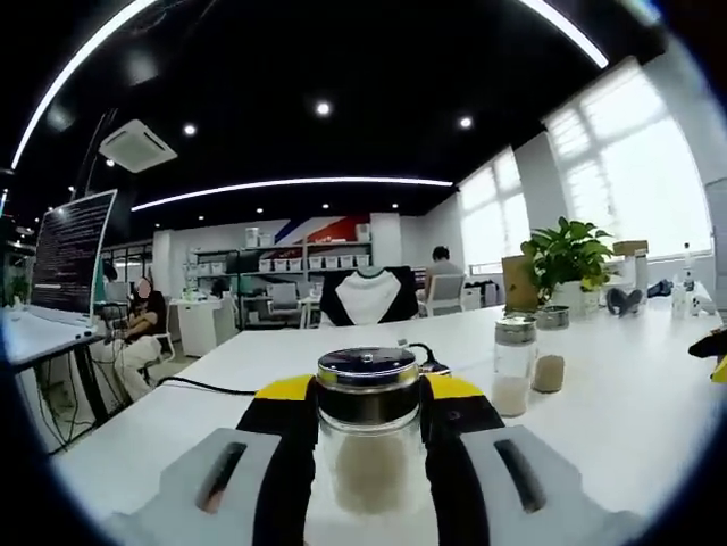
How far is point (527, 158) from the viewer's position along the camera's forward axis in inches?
89.26

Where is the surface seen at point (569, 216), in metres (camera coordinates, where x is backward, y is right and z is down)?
(-1.817, 2.091, -0.571)

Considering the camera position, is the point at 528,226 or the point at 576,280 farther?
the point at 528,226

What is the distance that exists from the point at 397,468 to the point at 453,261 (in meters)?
4.722

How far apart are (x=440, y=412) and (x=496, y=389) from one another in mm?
233

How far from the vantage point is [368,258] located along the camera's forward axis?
5096 millimetres

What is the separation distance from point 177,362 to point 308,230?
376.6cm

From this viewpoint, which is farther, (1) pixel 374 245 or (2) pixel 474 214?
(1) pixel 374 245

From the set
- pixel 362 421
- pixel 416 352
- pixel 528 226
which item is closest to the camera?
pixel 362 421

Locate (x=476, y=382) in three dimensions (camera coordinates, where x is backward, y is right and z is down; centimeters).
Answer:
(-33.8, 17.5, 18.6)

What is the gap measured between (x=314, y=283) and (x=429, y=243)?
2.798 metres

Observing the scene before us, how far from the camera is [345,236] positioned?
5148 millimetres

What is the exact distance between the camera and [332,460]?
8.7 centimetres

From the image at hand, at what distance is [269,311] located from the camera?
13.008 feet

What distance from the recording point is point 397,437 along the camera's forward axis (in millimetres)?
83

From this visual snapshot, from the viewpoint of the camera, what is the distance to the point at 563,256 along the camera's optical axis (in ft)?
2.032

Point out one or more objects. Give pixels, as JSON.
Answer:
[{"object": "glass seasoning bottle", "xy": [366, 461]}, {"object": "black cable", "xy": [205, 386]}]

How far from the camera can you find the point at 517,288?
0.886m
